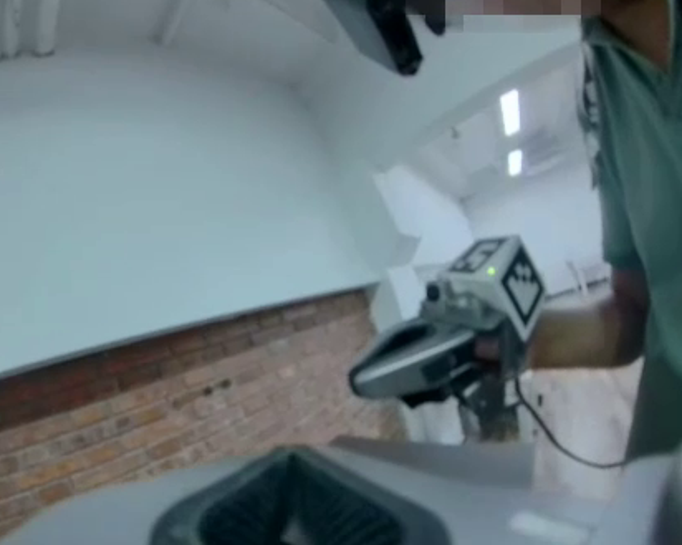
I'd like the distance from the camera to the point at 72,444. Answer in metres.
Somewhere near 0.304 m.
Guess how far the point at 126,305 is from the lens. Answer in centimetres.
48.5 cm or so.
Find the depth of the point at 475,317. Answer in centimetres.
Maybe 21.8 cm.
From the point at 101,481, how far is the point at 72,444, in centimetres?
My estimate is 13.1 cm.
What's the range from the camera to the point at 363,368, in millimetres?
Estimated at 204 mm.
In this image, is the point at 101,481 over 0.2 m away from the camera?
yes
